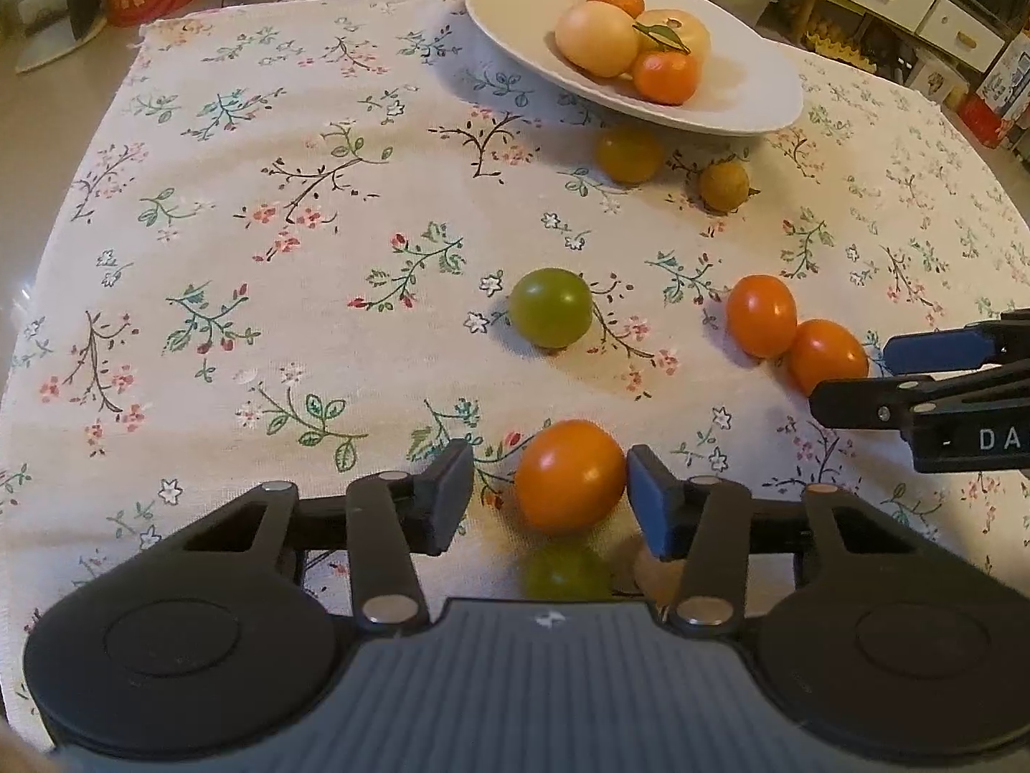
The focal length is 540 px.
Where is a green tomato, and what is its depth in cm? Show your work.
Position in the image: (551, 306)
Endpoints: (521, 277), (581, 337)
Span in pixels = sqrt((581 - 521)**2 + (337 - 277)**2) = 85 px
Real span ~ 3.0 cm
Distance = focal length * real span / span in pixels = 540 * 3.0 / 85 = 19.1 cm
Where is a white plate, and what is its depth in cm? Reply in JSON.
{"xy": [507, 4], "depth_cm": 27.6}
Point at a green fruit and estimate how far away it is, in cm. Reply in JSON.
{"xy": [565, 573], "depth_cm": 13.6}
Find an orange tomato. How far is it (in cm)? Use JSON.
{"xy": [569, 475], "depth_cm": 14.3}
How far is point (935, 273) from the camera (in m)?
0.280
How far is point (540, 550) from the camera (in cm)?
15.6
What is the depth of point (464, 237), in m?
0.216
